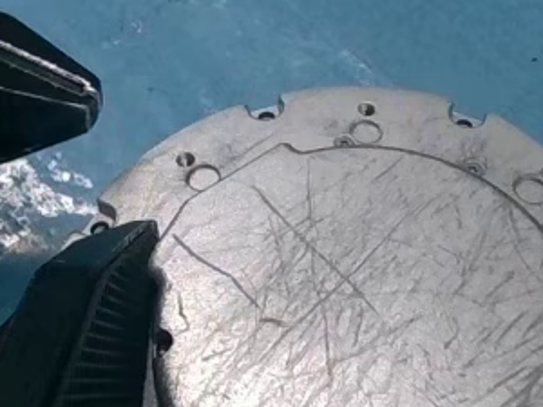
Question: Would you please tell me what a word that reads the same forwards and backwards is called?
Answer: It is called a palindrome.

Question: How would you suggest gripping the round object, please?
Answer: Firmly, by its outer edge.

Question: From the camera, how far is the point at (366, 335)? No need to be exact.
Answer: 0.09 m

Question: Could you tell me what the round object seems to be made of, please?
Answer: It seems to be made of metal.

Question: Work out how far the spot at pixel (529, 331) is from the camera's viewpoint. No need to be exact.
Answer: 0.09 m

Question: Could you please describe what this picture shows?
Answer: A scratched, silvery round plate with holes and notches around its rim sits on a worn blue surface, with two black gripper fingers at the left.

